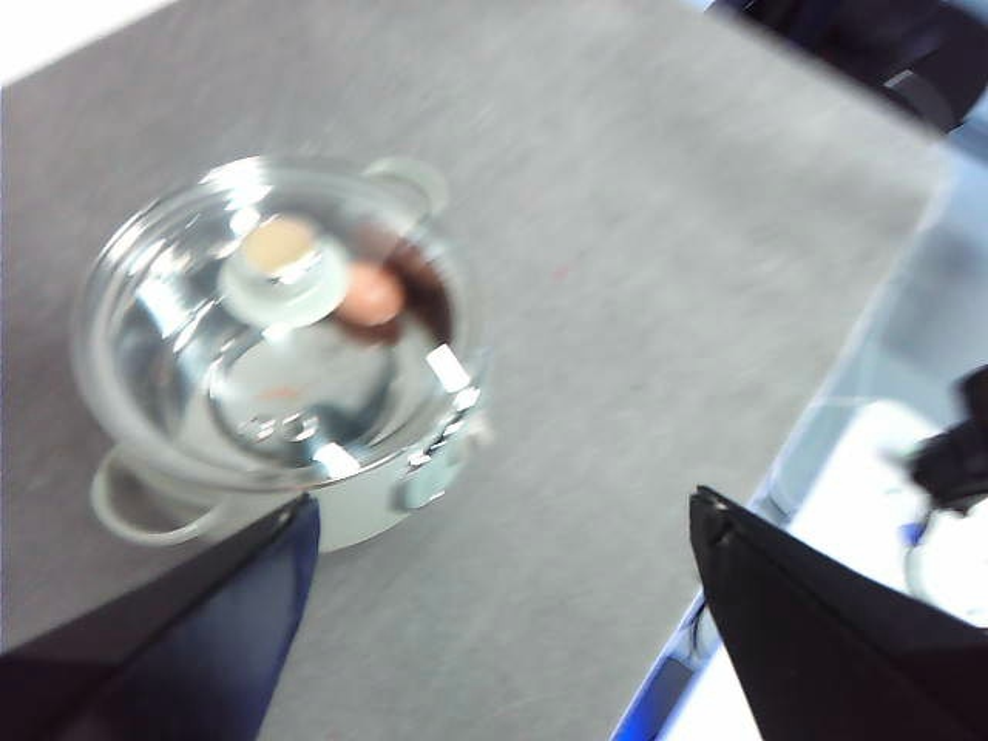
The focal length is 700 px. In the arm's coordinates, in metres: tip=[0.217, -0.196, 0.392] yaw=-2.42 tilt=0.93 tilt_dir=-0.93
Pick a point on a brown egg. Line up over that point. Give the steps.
Brown egg: at (375, 292)
Where the gripper would land: (447, 734)
Offset right in the image ≈ -0.067 m
Offset up in the image ≈ 0.281 m
Image right, in the arm's axes = (cos(yaw), sin(yaw)) = (cos(-2.42), sin(-2.42)) = (-0.751, -0.661)
Image up, in the arm's axes = (-sin(yaw), cos(yaw)) = (0.661, -0.751)
Move = offset right × image right + offset up × image up = -0.067 × (-0.751, -0.661) + 0.281 × (0.661, -0.751) = (0.236, -0.167) m
Target = tip + move = (0.217, -0.196) + (0.236, -0.167) = (0.453, -0.363) m
Length of the move = √(0.236² + (-0.167)²) = 0.289 m
Lined up already (within 0.02 m)? 0.289 ≥ 0.02, so no
